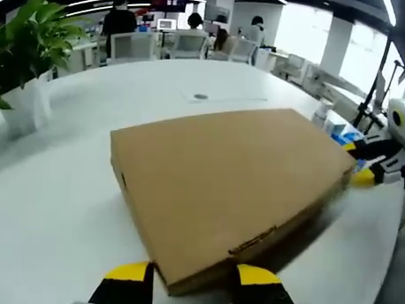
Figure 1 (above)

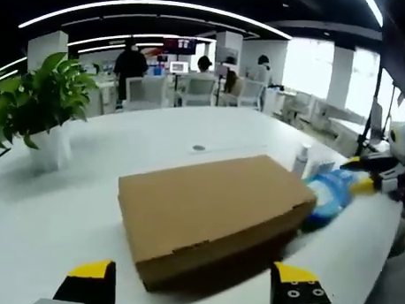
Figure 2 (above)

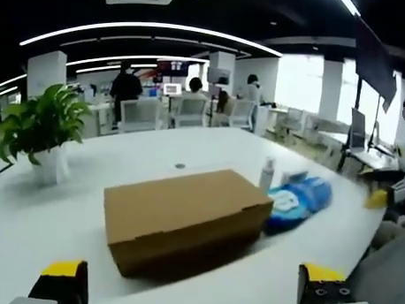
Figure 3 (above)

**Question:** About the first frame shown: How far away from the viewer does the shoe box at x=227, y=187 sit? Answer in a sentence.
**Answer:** The z-distance from the camera to the shoe box at x=227, y=187 is 13.4 cm.

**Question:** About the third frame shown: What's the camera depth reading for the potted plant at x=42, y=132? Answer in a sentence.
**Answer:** The photo places the potted plant at x=42, y=132 at a depth of 40.4 cm.

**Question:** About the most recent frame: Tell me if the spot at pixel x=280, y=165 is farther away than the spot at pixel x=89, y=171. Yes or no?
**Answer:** Yes.

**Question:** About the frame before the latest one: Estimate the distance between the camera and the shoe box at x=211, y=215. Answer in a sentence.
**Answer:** The camera is separated from the shoe box at x=211, y=215 by 21.7 cm.

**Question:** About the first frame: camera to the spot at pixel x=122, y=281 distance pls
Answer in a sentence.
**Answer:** The camera depth at the spot at pixel x=122, y=281 is 7.0 cm.

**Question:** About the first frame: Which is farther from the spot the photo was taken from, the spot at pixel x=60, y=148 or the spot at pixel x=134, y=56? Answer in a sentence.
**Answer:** Between the spot at pixel x=60, y=148 and the spot at pixel x=134, y=56, the one lying at greater depth is the spot at pixel x=134, y=56.

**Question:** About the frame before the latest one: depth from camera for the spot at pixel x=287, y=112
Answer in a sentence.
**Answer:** The spot at pixel x=287, y=112 lies at roughly 429.3 cm from the camera.

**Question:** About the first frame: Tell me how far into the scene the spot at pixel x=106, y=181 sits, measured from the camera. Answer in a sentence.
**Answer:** In camera coordinates, the spot at pixel x=106, y=181 has a depth of 23.8 cm.

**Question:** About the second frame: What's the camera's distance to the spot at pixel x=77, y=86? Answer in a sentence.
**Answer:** The z-distance from the camera to the spot at pixel x=77, y=86 is 44.7 cm.

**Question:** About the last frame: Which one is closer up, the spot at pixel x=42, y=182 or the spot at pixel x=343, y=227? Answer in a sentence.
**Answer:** Comparing how far the spot at pixel x=42, y=182 and the spot at pixel x=343, y=227 are from the camera, the nearer is the spot at pixel x=343, y=227.

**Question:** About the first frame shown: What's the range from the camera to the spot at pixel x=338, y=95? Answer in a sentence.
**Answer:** The spot at pixel x=338, y=95 is at a depth of 173.9 cm.

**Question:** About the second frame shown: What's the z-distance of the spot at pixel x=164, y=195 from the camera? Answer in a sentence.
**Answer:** The distance from the camera to the spot at pixel x=164, y=195 comes out to 24.5 cm.

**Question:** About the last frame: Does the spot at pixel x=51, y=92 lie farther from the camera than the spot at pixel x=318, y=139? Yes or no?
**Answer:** No.

